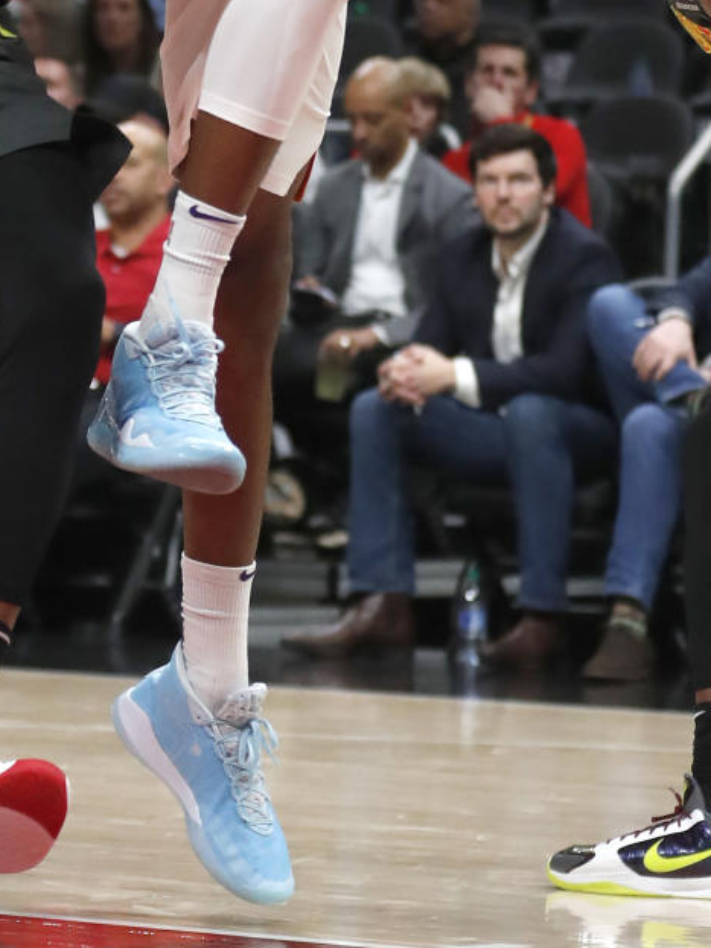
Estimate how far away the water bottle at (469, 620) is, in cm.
1455.0
